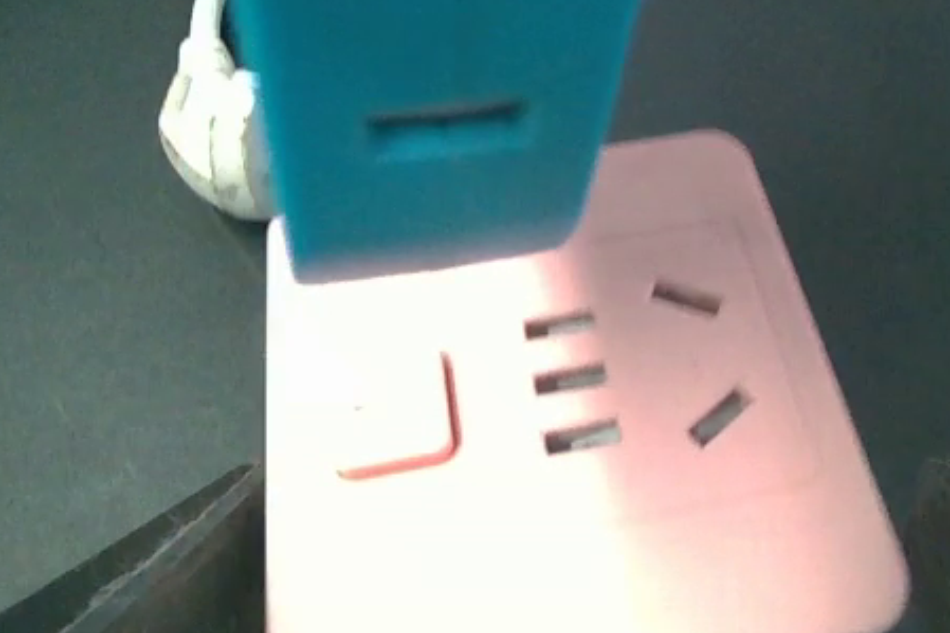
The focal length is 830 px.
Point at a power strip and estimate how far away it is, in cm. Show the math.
Position in the image: (570, 479)
Opposite edges: (268, 511), (833, 383)
Size in the image = √((833 - 268)² + (511 - 383)²) = 579 px
Physical size ≈ 5.7 cm
Depth = focal length × physical size / size in the image = 830 × 5.7 / 579 = 8.2 cm
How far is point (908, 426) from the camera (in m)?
0.180
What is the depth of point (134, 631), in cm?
6.3
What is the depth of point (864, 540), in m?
0.076
